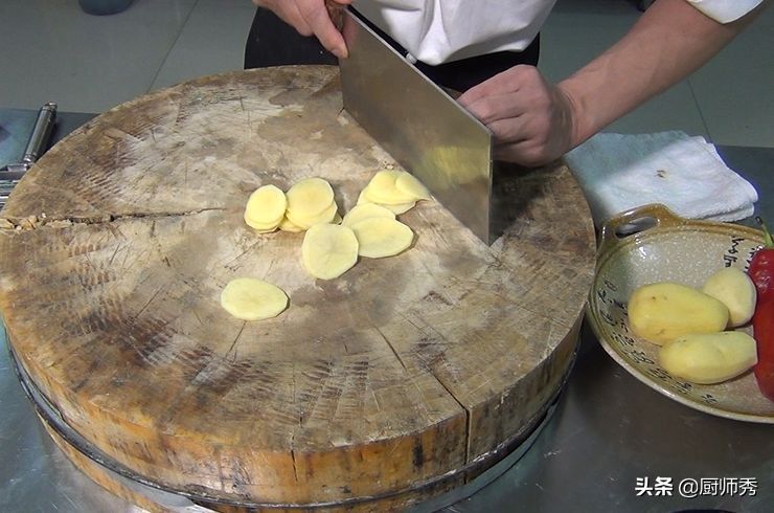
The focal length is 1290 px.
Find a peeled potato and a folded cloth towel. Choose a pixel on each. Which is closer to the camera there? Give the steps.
Peeled potato: at (709, 356), depth ≈ 109.1 cm
Folded cloth towel: at (659, 177), depth ≈ 133.6 cm
Comparison: 109.1 < 133.6
Closer: peeled potato
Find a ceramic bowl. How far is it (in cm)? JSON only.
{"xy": [670, 262], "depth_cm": 120.8}
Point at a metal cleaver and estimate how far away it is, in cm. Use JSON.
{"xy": [418, 125], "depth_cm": 117.0}
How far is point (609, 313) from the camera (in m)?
1.160
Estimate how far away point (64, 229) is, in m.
1.153
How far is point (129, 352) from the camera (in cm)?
104.3
